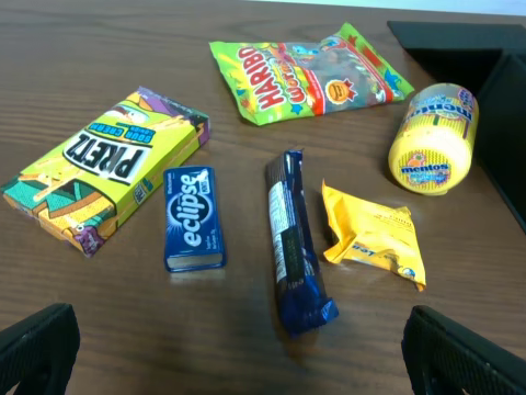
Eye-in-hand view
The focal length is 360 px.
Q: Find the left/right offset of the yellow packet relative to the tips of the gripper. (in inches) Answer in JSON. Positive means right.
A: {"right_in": 3.4}
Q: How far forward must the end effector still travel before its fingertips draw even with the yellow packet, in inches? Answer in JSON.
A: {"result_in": 4.8}
